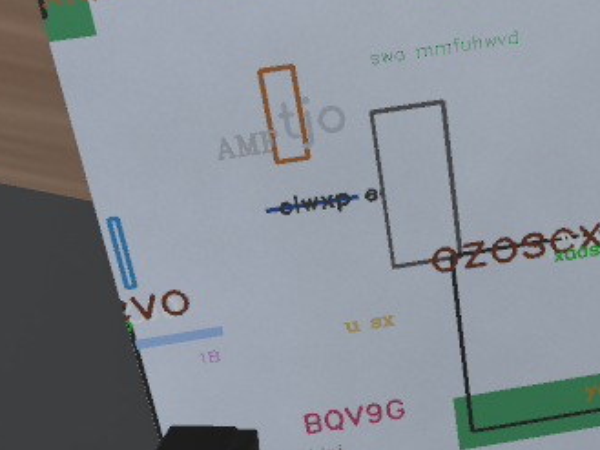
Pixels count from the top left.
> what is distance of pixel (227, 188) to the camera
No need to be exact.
The depth is 20 cm.
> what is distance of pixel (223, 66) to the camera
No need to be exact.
The depth is 19 cm.
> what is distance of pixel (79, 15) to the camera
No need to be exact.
The depth is 19 cm.
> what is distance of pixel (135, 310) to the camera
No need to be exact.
The depth is 21 cm.
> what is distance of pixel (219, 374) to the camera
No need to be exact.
The depth is 22 cm.
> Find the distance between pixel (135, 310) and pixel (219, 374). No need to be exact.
Best guess: 2 cm.
